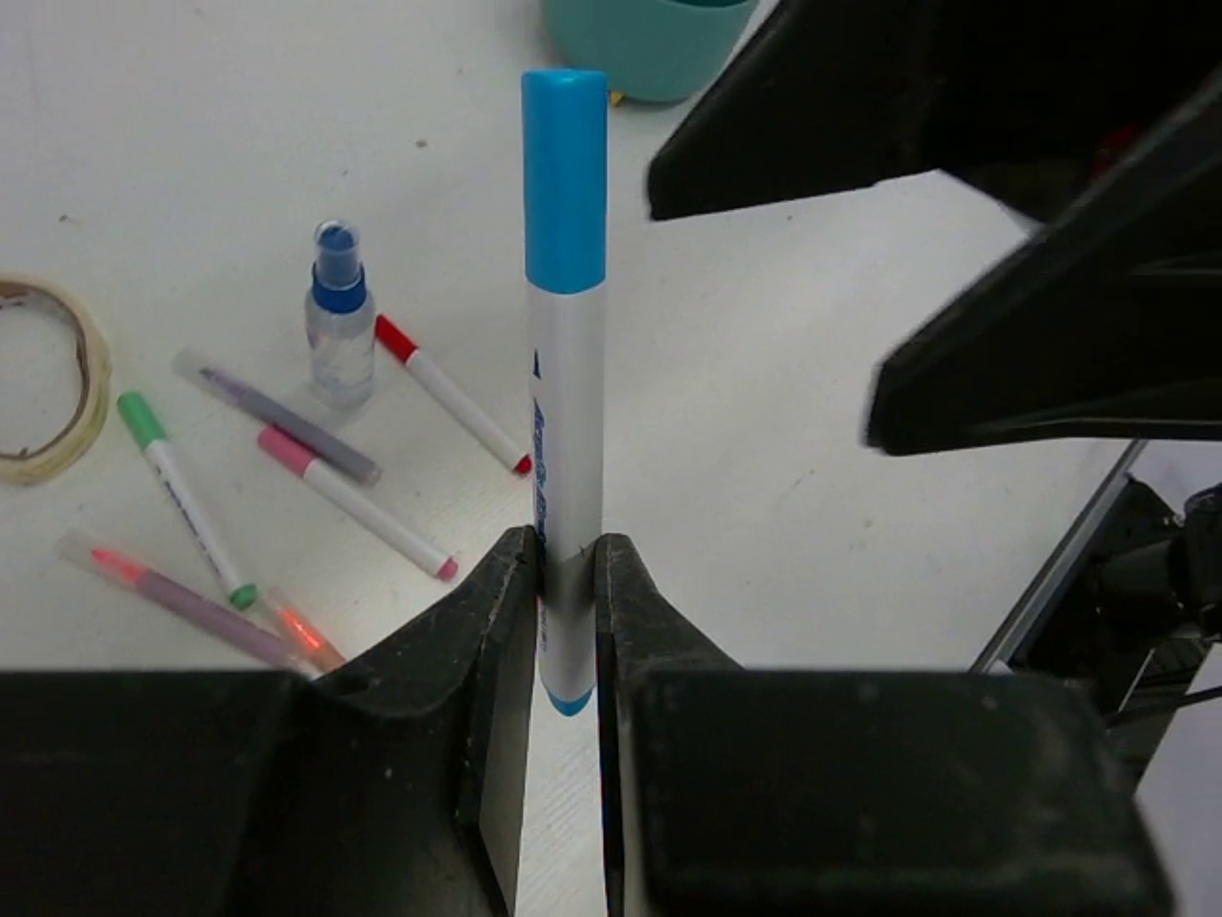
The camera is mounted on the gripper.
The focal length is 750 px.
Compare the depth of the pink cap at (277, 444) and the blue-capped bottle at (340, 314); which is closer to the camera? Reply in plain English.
It's the blue-capped bottle.

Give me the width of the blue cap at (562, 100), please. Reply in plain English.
Maybe 1 cm.

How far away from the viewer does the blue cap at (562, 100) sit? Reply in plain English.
It's 10 cm away.

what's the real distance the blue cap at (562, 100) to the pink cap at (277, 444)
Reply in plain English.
Looks like 33 cm.

